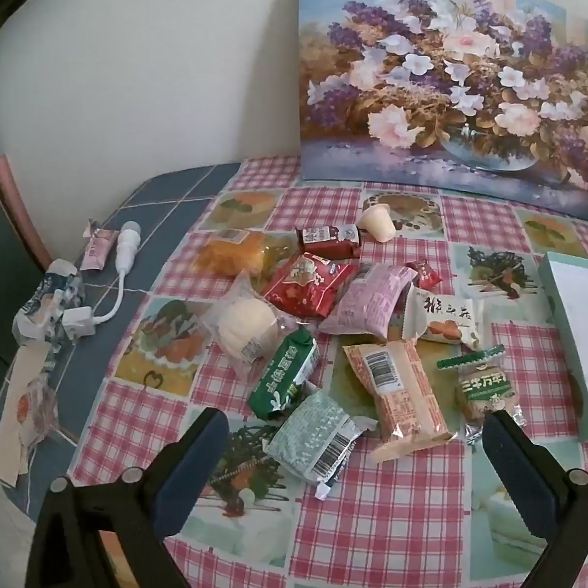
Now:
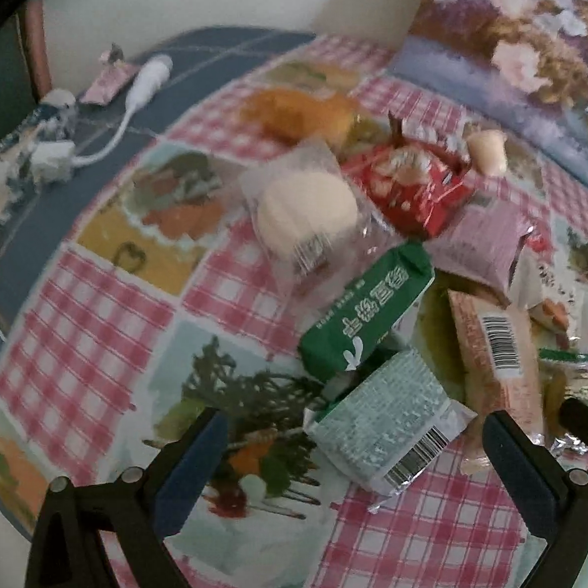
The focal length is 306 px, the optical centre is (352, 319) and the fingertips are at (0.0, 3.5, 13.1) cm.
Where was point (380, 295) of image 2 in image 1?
[283, 365]
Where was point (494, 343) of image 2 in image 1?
[375, 371]
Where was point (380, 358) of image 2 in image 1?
[299, 401]
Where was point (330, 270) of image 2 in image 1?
[265, 359]
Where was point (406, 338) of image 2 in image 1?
[320, 385]
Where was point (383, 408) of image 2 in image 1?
[303, 428]
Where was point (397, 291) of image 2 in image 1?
[293, 360]
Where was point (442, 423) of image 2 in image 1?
[343, 430]
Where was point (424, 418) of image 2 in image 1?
[330, 429]
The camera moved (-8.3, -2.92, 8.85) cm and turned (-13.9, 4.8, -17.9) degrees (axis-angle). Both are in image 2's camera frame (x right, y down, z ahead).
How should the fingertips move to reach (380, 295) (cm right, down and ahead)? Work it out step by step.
Match in image 1: (283, 365)
Lens distortion: small
With the camera's turn undone = (283, 365) rotated by (13.9, -4.8, 17.9) degrees = (256, 264)
Parallax in x = 256 - 380 = -124 px
Pixels from centre = 256 - 352 = -96 px
Depth = (focal length * move right - pixels from centre * move ahead) / parallax = (306 * (-8.3) - (-96) * 8.85) / (-124) = (-2539.8 - (-849.6)) / (-124) = -1690.2 / (-124) = 13.6 cm
Right of the camera = (x - centre x) * depth / focal length = (380 - 352) * 13.6 / 306 = 1.2 cm
Down from the camera = (y - centre y) * depth / focal length = (295 - 319) * 13.6 / 306 = -1.1 cm
Offset = (right, down, depth) - fingertips = (1.2, -1.1, 13.6) - (0.0, 3.5, 13.1) = (1.2, -4.6, 0.5) cm
Between the fingers? no
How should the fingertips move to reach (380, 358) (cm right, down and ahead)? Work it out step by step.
Match in image 1: (299, 401)
Lens distortion: small
With the camera's turn undone = (299, 401) rotated by (13.9, -4.8, 17.9) degrees = (263, 303)
Parallax in x = 263 - 380 = -117 px
Pixels from centre = 263 - 352 = -89 px
Depth = (focal length * move right - pixels from centre * move ahead) / parallax = (306 * (-8.3) - (-89) * 8.85) / (-117) = (-2539.8 - (-787.65)) / (-117) = -1752.15 / (-117) = 15.0 cm
Right of the camera = (x - centre x) * depth / focal length = (380 - 352) * 15.0 / 306 = 1.4 cm
Down from the camera = (y - centre y) * depth / focal length = (358 - 319) * 15.0 / 306 = 1.9 cm
Offset = (right, down, depth) - fingertips = (1.4, 1.9, 15.0) - (0.0, 3.5, 13.1) = (1.4, -1.6, 1.9) cm
Between the fingers? no
